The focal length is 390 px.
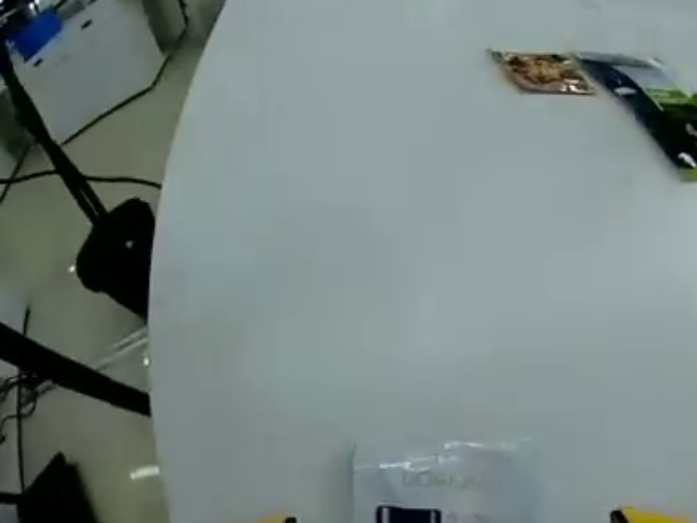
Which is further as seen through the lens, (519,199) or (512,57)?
(512,57)

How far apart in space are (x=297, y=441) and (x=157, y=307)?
94 millimetres

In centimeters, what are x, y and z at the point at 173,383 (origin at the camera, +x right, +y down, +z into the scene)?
(-7.6, 4.5, 14.4)

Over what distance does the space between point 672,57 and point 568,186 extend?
0.293m

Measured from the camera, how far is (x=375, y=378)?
13.0 cm

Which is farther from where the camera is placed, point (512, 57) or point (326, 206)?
point (512, 57)

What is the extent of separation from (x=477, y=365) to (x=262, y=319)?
0.278ft

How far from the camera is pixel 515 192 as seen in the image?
0.165m

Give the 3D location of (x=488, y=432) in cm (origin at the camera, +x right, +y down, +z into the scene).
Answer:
(4.5, 5.7, 11.2)

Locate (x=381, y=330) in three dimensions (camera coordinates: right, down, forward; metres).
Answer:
(0.012, 0.025, 0.139)

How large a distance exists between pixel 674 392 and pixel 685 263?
2.72 inches

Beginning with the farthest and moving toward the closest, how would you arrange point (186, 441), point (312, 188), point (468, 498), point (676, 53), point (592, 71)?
point (676, 53) → point (592, 71) → point (312, 188) → point (186, 441) → point (468, 498)

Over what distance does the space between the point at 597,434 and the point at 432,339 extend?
70 millimetres

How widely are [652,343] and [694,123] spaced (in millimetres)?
202

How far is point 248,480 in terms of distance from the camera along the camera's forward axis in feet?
0.388

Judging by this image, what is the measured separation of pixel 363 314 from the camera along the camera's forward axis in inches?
5.68

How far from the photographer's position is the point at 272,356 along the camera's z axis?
0.142 m

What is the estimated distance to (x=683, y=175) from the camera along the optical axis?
0.162m

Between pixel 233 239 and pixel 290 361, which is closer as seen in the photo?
pixel 290 361

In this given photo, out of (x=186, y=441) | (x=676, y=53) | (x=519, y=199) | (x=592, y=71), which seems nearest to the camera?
(x=186, y=441)

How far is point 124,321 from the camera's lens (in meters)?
1.056

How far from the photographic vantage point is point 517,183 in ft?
0.552

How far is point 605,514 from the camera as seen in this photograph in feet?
0.286
